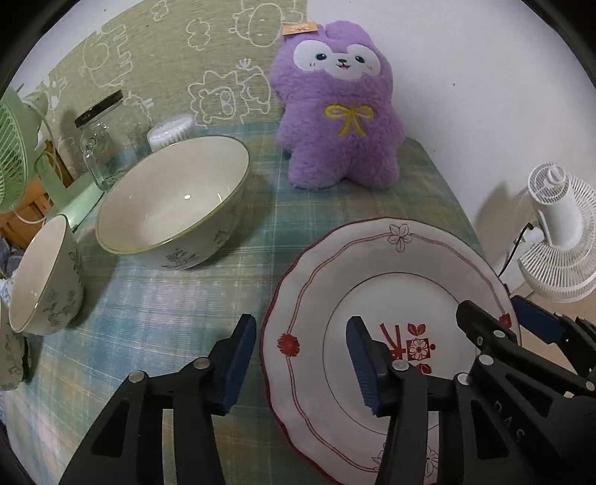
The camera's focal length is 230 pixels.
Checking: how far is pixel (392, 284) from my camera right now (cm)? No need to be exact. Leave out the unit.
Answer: 16
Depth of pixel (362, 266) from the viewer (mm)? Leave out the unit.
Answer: 151
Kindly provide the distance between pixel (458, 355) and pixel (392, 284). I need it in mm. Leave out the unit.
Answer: 74
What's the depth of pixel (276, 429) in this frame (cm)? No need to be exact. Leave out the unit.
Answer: 11
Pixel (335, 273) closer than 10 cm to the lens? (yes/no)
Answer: no
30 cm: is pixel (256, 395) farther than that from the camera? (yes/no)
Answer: no
